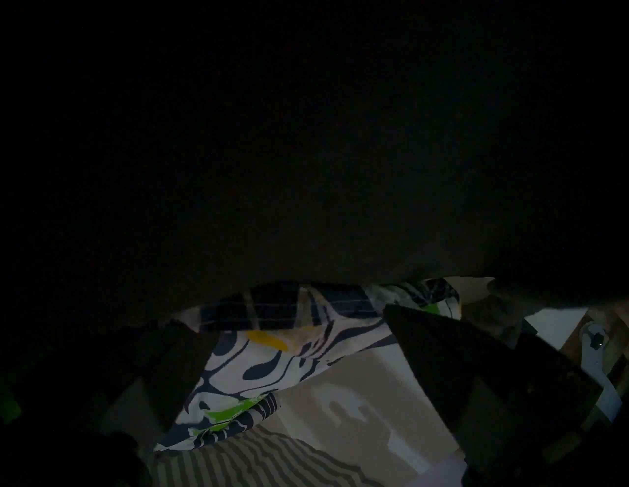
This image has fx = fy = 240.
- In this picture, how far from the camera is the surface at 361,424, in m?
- Roughly 0.590 meters.
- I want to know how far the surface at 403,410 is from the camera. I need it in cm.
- Roughly 52.3 centimeters.
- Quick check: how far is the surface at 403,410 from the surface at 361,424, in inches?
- Roughly 5.6 inches.
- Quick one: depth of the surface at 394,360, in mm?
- Roughly 558 millimeters.
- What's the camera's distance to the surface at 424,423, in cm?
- Roughly 48.2 centimeters.
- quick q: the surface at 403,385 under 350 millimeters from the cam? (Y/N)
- N.
